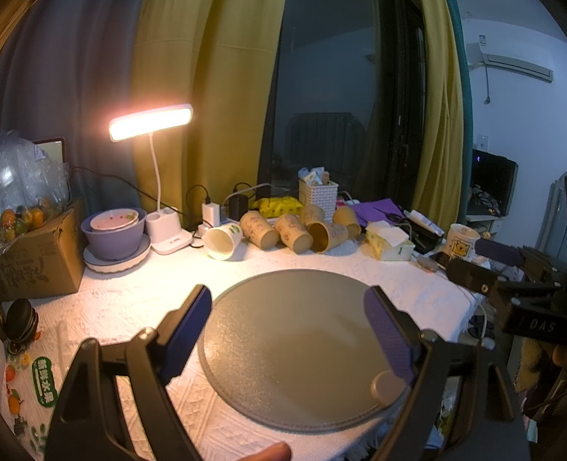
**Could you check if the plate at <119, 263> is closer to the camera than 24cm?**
No

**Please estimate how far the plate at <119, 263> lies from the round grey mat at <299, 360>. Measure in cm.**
Approximately 38.5cm

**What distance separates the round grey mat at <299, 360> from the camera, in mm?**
Approximately 255mm

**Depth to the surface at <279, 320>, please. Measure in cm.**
Approximately 32.2cm

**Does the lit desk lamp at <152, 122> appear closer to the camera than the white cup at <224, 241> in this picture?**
Yes

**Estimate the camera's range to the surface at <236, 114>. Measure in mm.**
Approximately 496mm

